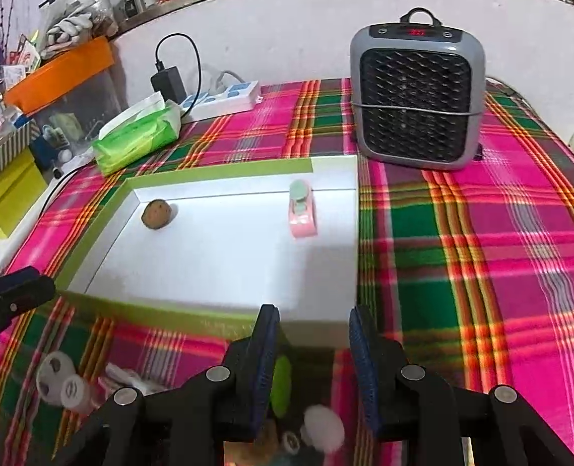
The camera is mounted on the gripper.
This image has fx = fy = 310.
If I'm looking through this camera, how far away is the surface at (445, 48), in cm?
About 18.1 centimeters.

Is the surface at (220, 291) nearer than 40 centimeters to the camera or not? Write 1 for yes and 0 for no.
1

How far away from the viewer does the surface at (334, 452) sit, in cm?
About 12.9 centimeters.

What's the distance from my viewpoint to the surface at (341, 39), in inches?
About 18.4 inches.

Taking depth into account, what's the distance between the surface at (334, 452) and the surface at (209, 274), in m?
About 0.152 meters.

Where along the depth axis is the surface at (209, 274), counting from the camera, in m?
About 0.229 meters.

